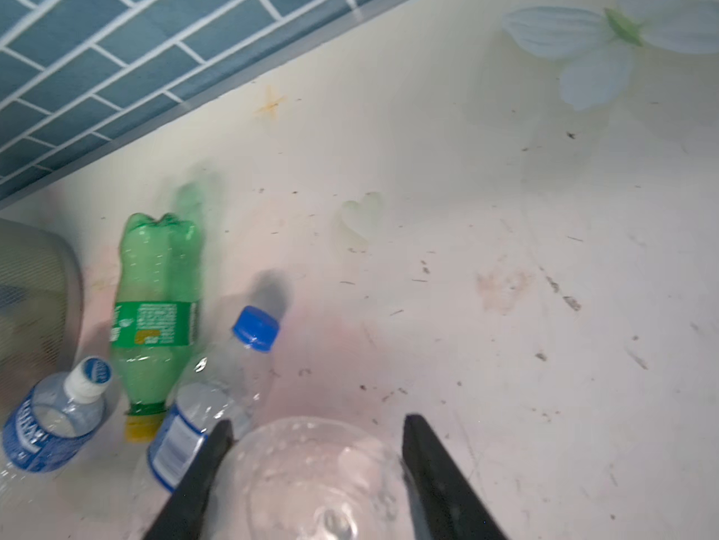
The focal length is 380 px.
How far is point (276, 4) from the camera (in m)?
0.33
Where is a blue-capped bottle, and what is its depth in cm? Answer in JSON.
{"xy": [212, 393], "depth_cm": 25.2}
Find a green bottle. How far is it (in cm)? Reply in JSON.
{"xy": [156, 312], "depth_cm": 28.4}
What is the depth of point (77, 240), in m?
0.44
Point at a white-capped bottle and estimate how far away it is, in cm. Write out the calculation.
Location: (43, 427)
Edges: (12, 413), (64, 464)
Size in the image = √((64 − 12)² + (464 − 413)²) = 73 px
Real size ≈ 5.9 cm
Depth = focal length × real size / size in the image = 380 × 5.9 / 73 = 30.7 cm
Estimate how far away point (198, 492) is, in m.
0.07
